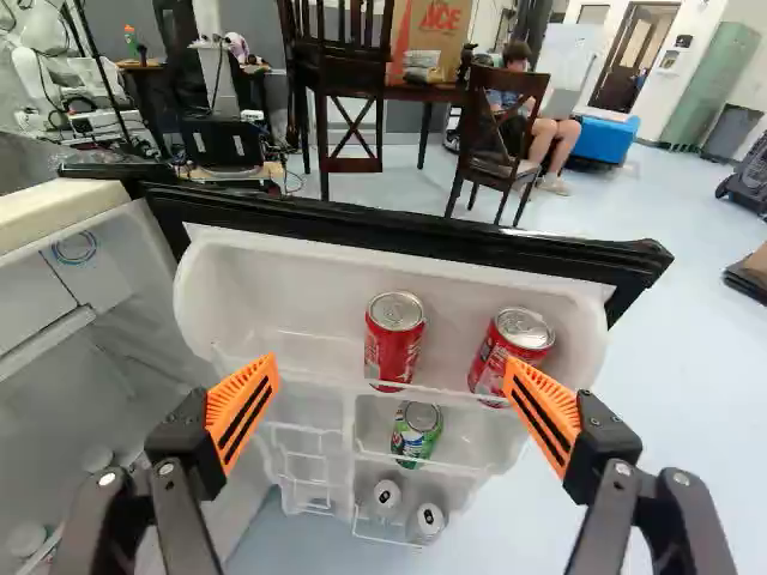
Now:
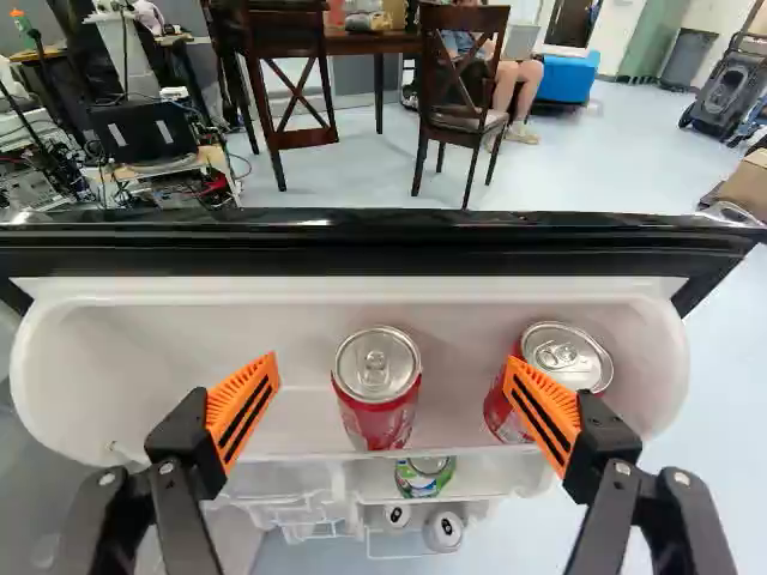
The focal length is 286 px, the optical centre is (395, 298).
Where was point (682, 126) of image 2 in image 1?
[718, 196]
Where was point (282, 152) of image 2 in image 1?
[330, 175]
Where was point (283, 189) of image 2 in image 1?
hidden
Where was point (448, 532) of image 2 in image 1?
[429, 521]
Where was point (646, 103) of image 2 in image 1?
[685, 170]
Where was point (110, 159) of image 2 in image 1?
[189, 161]
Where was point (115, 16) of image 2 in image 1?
[215, 45]
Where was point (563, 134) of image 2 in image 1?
[596, 189]
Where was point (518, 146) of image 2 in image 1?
[548, 195]
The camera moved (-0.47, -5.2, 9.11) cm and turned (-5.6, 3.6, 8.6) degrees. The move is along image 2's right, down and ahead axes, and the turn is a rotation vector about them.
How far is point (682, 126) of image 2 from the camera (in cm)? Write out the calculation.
In image 1: (718, 196)
Lens distortion: too large to triangulate
Depth ≈ 320.0 cm
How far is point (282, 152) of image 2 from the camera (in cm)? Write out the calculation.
In image 1: (330, 175)
Lens distortion: small
Without the rotation = (330, 175) rotated by (5.6, -3.6, -8.6) degrees = (286, 151)
Shift in x = 286 − 282 = 4 px, too small to triangulate
Depth ≈ 230.1 cm
